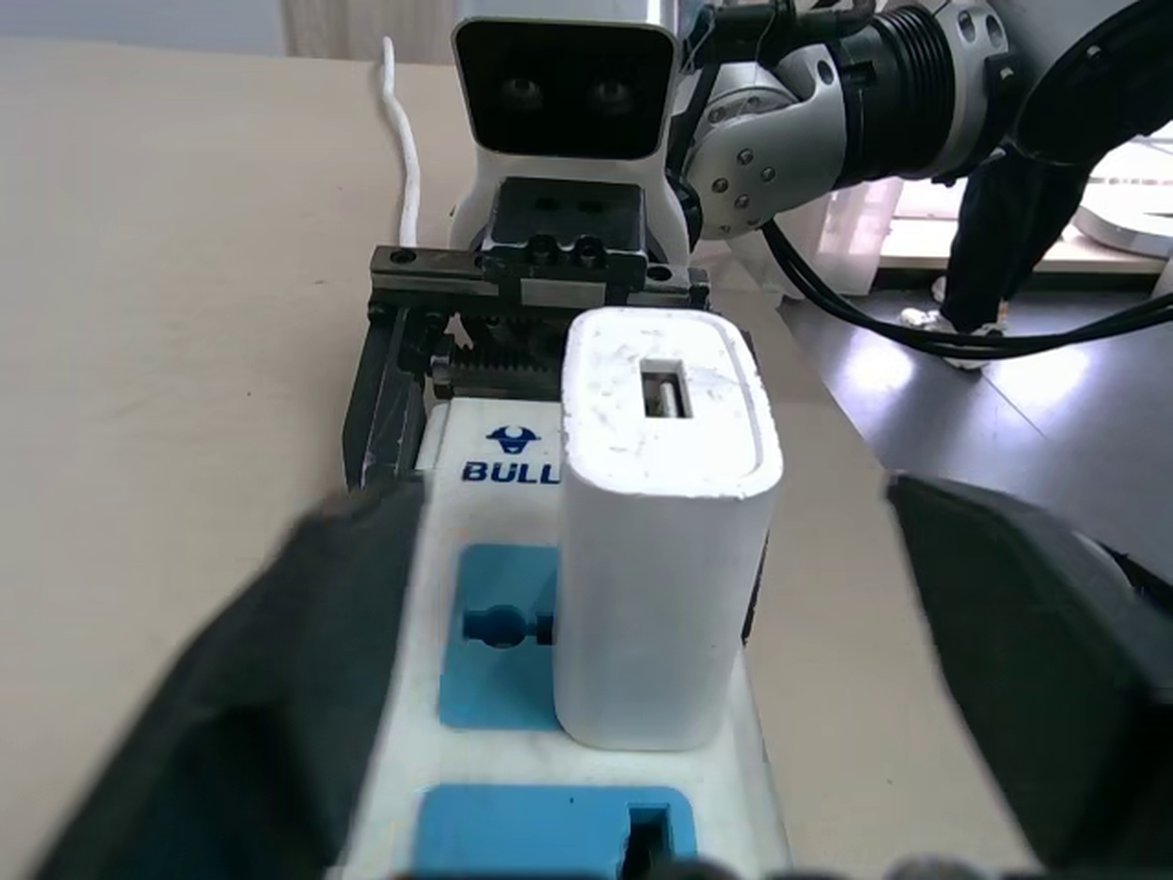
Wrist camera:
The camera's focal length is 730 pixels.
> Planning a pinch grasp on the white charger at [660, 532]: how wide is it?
2.4 centimetres
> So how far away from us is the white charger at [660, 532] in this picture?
8.1 centimetres
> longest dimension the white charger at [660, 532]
6.4 centimetres
